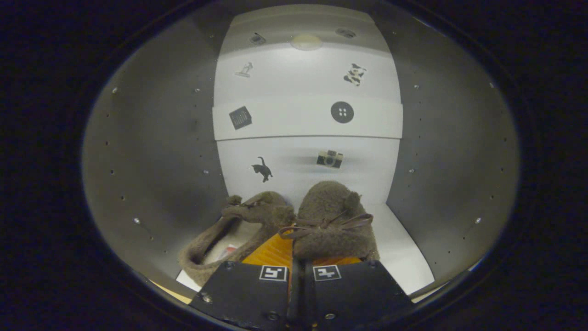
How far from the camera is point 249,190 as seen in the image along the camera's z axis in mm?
297

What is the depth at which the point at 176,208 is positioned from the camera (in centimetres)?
14.3

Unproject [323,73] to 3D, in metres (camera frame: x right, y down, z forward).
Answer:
(0.045, -0.190, 0.209)

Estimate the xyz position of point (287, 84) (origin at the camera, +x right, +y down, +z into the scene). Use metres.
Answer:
(-0.019, -0.164, 0.222)

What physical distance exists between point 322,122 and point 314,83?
0.279 ft

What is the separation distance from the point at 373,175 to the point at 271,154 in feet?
0.682

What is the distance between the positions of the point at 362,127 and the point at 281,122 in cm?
14.6

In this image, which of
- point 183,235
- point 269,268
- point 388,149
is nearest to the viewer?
point 269,268

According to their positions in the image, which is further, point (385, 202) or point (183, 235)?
point (385, 202)

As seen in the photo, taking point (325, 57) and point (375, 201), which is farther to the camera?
point (375, 201)

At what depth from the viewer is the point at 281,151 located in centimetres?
26.7

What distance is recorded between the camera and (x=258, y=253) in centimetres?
8.4

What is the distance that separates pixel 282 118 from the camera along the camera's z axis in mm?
245

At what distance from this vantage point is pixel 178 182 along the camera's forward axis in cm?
15.8

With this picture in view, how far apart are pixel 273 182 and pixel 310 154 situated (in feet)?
0.315

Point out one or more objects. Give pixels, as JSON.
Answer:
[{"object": "round lamp", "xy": [306, 42]}]

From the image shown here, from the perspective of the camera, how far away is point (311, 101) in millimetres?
232

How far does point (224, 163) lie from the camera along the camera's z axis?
280 mm
